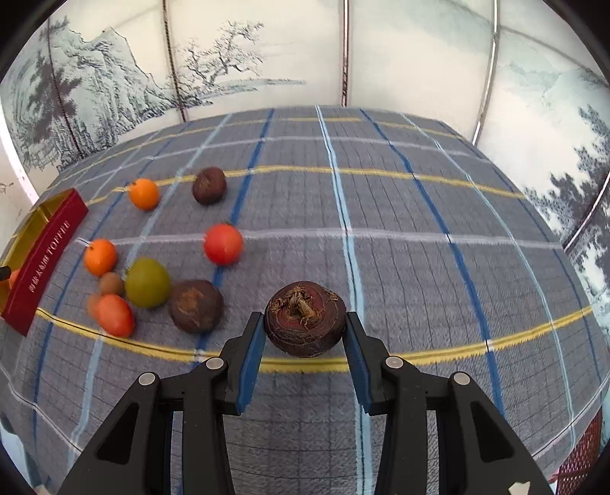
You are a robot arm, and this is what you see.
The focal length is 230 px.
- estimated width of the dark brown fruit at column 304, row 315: 3.9 centimeters
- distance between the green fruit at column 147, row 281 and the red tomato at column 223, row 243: 6.4 centimeters
